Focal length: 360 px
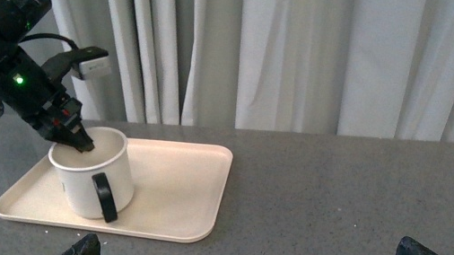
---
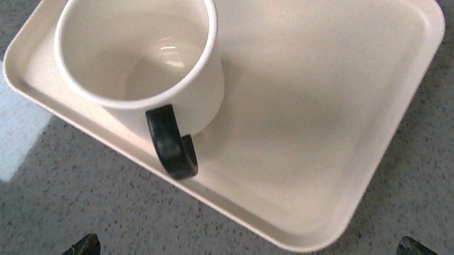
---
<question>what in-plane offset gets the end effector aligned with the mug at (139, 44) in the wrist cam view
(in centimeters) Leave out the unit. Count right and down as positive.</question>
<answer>-7.0, -1.3</answer>
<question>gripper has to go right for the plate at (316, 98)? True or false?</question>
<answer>True</answer>
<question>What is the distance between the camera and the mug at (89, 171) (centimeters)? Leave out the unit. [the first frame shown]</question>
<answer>41.3</answer>
